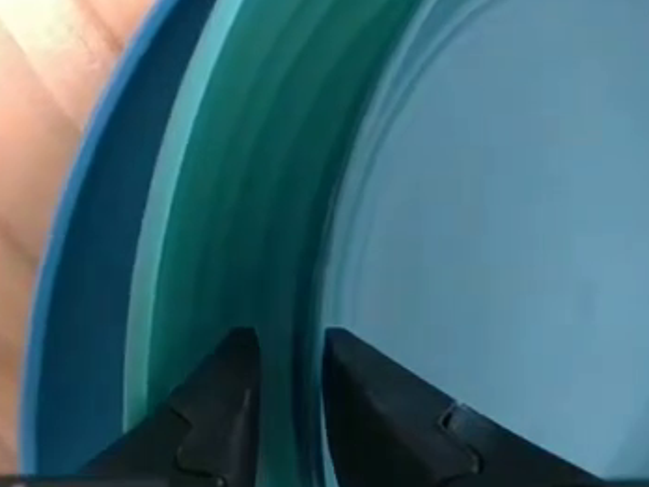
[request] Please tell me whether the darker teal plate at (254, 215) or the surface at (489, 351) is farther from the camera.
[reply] surface at (489, 351)
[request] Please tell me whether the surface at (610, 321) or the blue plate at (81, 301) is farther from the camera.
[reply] surface at (610, 321)
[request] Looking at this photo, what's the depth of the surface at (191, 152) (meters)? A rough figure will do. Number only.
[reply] 0.10
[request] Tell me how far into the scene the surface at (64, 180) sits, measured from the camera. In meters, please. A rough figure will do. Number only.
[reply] 0.11
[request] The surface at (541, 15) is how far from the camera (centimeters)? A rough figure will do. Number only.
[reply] 15
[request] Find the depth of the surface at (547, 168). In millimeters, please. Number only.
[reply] 157
